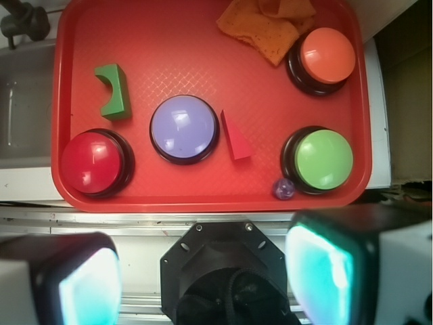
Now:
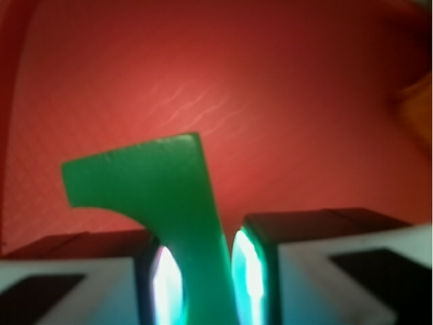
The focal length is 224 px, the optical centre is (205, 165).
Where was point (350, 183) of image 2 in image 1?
[208, 61]
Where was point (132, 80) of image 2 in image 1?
[122, 38]
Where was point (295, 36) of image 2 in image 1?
[178, 13]
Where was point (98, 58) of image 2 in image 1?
[108, 33]
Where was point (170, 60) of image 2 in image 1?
[134, 29]
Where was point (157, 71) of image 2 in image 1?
[130, 34]
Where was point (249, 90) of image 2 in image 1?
[164, 34]
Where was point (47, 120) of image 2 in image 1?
[91, 58]
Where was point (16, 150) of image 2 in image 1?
[80, 70]
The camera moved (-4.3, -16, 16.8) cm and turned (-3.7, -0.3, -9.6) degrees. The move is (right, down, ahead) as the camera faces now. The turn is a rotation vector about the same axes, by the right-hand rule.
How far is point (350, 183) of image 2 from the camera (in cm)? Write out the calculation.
Match in image 1: (208, 61)
Lens distortion: too large to triangulate
Depth ≈ 10.9 cm
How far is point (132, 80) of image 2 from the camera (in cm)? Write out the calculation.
Match in image 1: (122, 38)
Lens distortion: too large to triangulate
Depth ≈ 10.6 cm
